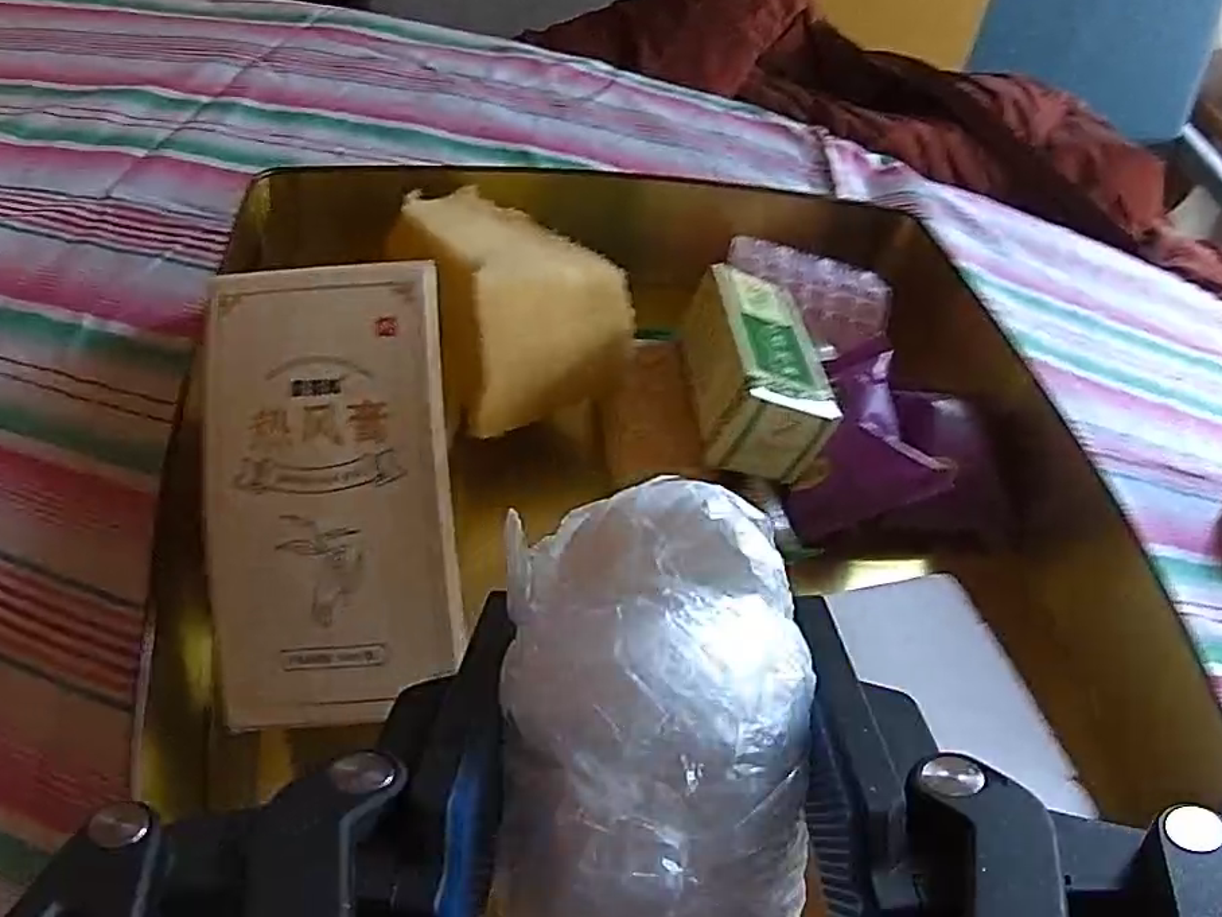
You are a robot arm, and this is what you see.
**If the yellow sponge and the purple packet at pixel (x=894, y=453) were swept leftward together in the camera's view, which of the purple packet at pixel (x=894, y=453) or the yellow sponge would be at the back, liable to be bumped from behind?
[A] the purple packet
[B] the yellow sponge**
A

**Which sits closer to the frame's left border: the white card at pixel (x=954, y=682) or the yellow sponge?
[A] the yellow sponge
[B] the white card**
A

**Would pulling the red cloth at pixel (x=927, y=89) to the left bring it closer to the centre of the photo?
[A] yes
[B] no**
A

